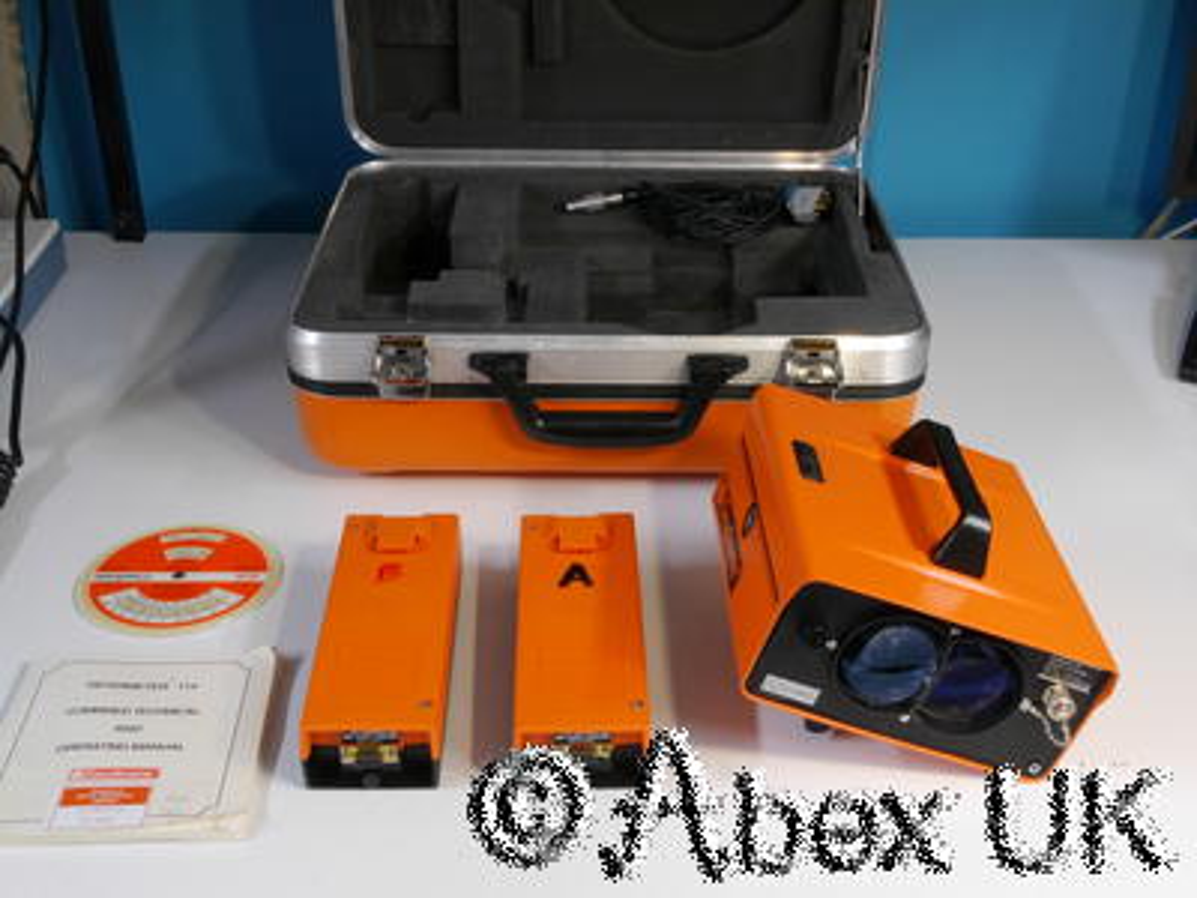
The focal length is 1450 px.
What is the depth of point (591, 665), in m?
0.902
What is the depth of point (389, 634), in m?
0.854
